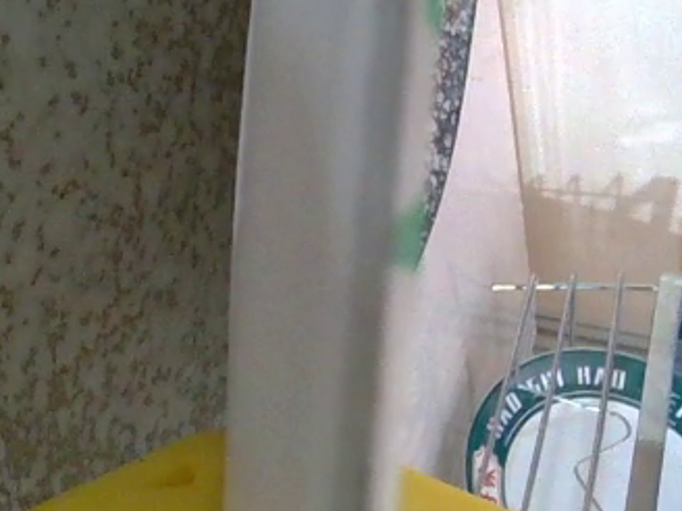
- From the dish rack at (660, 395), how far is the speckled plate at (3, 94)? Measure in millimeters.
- Approximately 428mm.
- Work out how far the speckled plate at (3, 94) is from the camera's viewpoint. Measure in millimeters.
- I'd say 108mm.
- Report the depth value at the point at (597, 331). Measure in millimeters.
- Around 570mm.
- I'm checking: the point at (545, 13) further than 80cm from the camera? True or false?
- False.
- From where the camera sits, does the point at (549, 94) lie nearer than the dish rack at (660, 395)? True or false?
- False.
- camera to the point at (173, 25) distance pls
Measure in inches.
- 5.8in, roughly.
